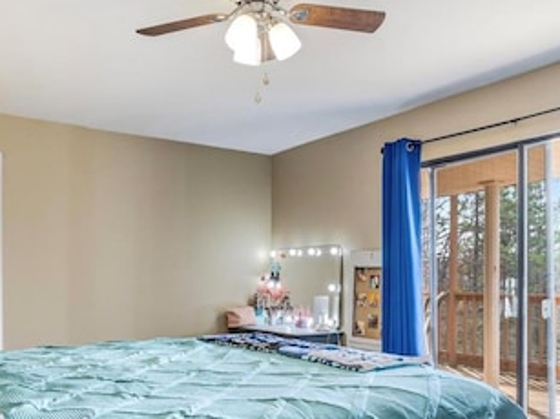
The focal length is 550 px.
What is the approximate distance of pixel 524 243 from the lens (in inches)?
137

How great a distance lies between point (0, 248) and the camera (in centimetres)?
442

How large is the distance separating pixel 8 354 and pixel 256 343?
3.88ft

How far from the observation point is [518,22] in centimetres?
286

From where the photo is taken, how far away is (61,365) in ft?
7.43

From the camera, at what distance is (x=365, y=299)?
4.63 m

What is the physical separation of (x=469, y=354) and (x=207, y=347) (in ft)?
7.57

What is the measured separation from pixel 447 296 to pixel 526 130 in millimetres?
1394

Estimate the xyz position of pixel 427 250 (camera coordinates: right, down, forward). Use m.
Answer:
(1.16, 0.33, 4.27)

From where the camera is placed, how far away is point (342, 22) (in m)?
2.40

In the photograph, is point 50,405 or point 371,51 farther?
point 371,51

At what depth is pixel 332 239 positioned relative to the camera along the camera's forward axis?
5034 mm

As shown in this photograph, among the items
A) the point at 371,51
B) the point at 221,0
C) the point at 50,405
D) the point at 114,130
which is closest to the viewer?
the point at 50,405

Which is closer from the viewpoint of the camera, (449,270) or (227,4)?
(227,4)

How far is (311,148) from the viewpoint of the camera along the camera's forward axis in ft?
17.8

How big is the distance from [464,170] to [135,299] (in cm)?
305

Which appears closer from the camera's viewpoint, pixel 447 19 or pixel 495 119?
pixel 447 19

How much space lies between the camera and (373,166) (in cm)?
469

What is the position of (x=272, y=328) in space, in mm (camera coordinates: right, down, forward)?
(-59, 1094, 4903)

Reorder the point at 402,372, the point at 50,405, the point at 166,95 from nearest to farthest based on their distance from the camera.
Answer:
the point at 50,405 → the point at 402,372 → the point at 166,95

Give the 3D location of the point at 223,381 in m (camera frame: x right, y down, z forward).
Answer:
(-0.20, 0.62, 1.91)

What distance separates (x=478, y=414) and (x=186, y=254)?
3920 mm

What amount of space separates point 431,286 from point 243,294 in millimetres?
2137
